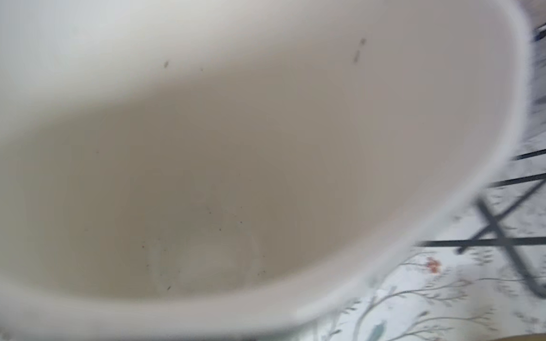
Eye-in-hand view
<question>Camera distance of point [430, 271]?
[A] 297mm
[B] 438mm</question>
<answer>A</answer>
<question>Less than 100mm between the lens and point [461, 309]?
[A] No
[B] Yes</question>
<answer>A</answer>
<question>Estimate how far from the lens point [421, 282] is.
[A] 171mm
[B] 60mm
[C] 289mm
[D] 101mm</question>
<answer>C</answer>
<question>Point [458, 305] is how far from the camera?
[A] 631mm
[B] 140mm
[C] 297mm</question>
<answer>C</answer>
